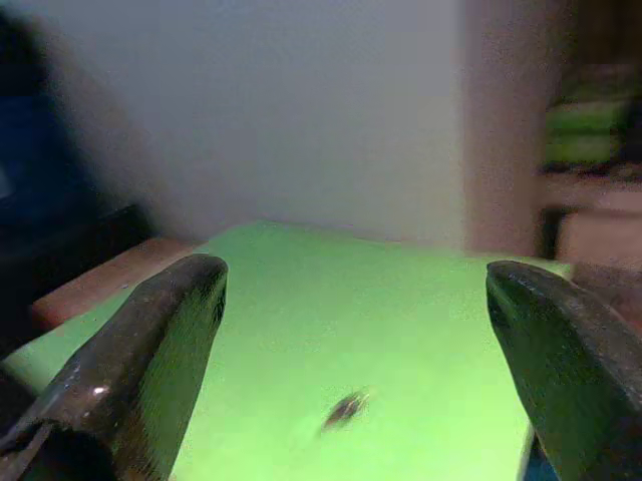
| the spot at (513, 341) distance from lens (meters) | 0.09 |
| further back: the spot at (550, 61) or the spot at (154, 379) | spot at (550, 61) |
| sensor-to-spot at (578, 401) distance (meters) | 0.07 |
